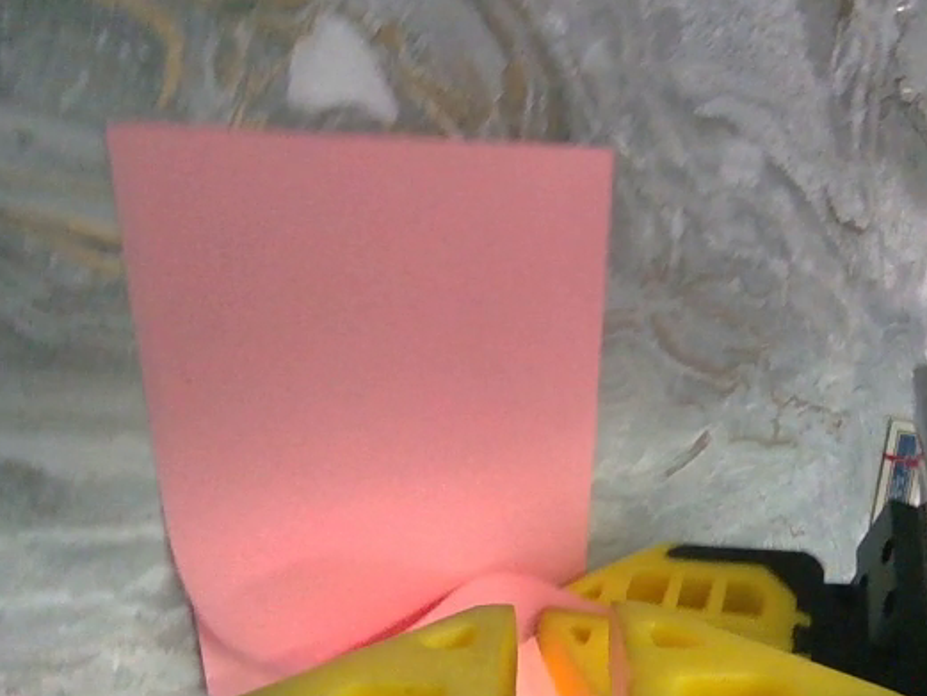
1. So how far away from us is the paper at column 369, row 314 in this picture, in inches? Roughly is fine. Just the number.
6
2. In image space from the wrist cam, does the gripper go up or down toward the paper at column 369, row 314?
up
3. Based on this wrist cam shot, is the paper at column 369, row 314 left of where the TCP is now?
yes
